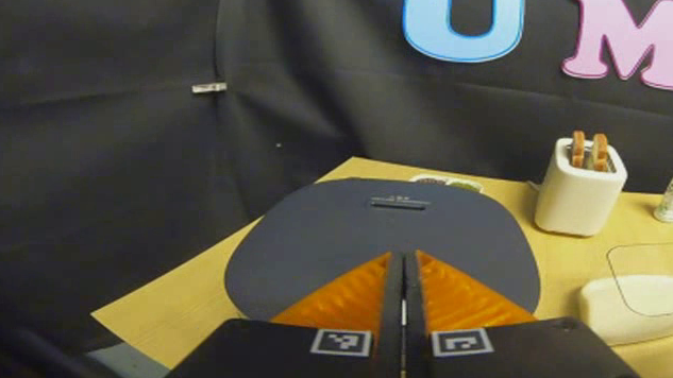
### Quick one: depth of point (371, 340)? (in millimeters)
80

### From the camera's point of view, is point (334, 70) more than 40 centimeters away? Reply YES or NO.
YES.

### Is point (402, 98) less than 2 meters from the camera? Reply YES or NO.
YES.

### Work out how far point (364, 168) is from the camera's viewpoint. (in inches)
36.7

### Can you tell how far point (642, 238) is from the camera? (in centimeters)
47.0

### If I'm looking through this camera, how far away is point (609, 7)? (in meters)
0.483

